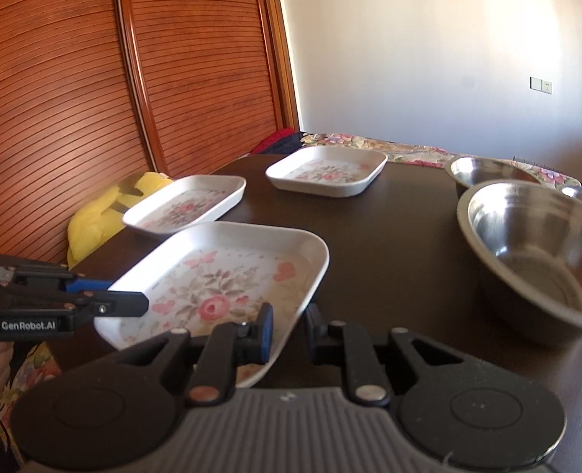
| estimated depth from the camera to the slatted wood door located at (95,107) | 25.4 inches |
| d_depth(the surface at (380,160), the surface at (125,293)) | 8.8 inches |
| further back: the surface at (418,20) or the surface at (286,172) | the surface at (418,20) |
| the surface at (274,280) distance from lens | 7.2 inches |
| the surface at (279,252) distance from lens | 8.0 inches |
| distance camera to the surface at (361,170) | 15.6 inches |
